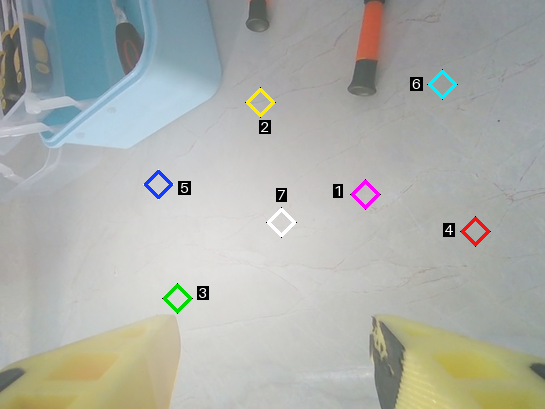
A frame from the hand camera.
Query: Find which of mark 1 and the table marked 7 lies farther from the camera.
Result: the table marked 7
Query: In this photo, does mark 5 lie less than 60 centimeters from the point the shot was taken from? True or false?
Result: true
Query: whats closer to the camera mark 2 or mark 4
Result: mark 4
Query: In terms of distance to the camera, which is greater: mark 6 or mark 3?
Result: mark 3
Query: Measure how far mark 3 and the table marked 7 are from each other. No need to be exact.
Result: 12 centimeters
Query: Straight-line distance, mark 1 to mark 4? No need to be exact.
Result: 6 centimeters
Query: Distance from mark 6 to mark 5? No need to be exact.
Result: 23 centimeters
